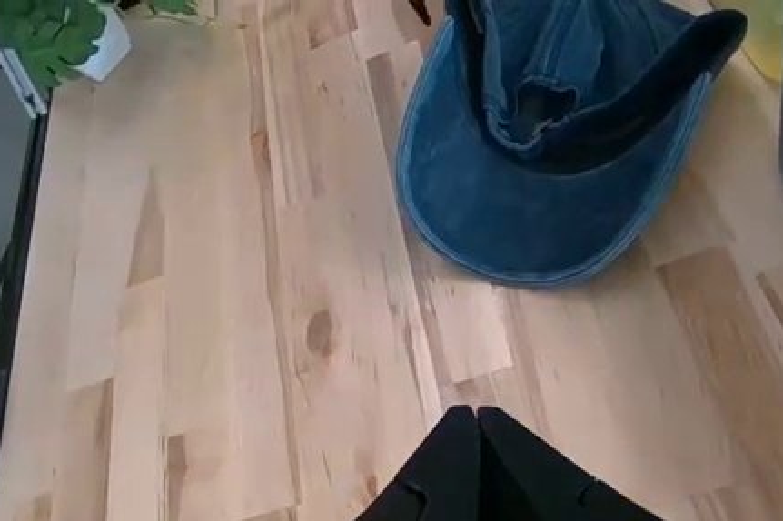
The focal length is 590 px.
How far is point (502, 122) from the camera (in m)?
0.353
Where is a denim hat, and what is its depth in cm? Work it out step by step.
Location: (564, 84)
Edges: (422, 73), (677, 170)
Apparent size = √((677 − 422)² + (170 − 73)²) = 273 px
Real size ≈ 15.2 cm
Distance from the camera = focal length × real size / apparent size = 590 × 15.2 / 273 = 32.8 cm
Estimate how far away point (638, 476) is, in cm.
28.1
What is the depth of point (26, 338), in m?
0.448
